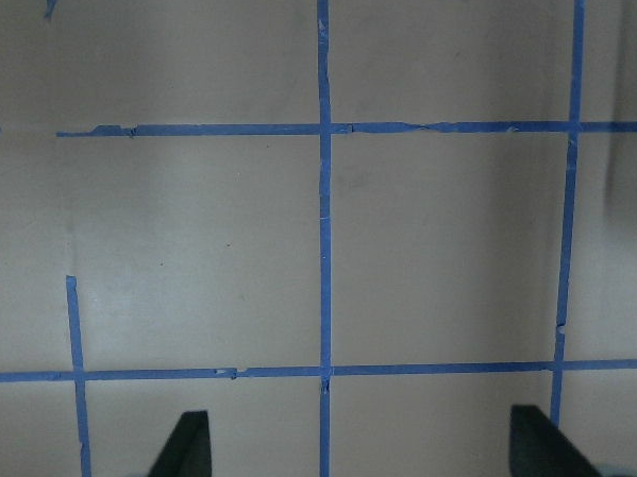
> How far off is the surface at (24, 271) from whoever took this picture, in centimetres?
Looks like 47.9 centimetres.
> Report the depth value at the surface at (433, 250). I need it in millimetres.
Maybe 485 millimetres.
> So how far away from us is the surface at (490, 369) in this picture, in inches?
Its depth is about 19.9 inches.
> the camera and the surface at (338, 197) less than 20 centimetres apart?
no
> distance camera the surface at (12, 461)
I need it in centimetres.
Somewhere near 50.8 centimetres.
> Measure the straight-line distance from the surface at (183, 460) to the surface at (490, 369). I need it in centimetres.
About 44.7 centimetres, straight-line.
